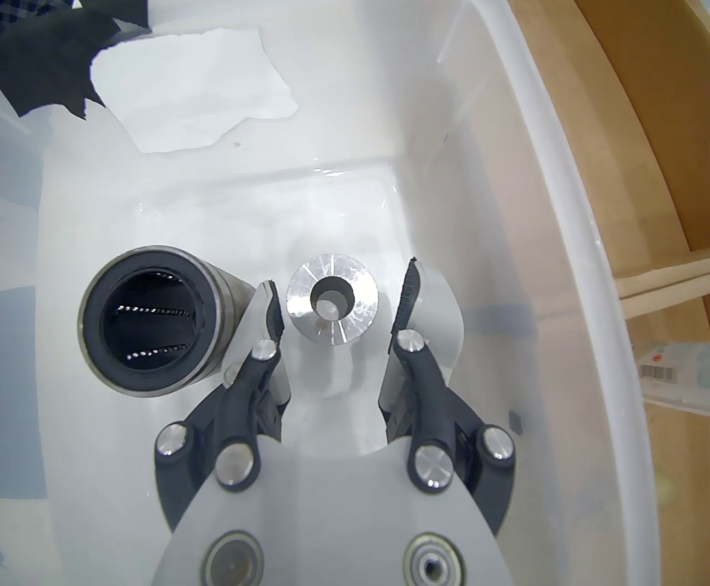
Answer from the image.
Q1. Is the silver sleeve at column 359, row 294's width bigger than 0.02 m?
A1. yes

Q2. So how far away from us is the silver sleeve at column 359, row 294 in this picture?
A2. 10.9 cm or so.

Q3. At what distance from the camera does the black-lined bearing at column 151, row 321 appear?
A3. Around 10.4 cm.

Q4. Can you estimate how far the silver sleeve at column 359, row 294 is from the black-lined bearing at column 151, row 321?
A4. 8.4 cm or so.

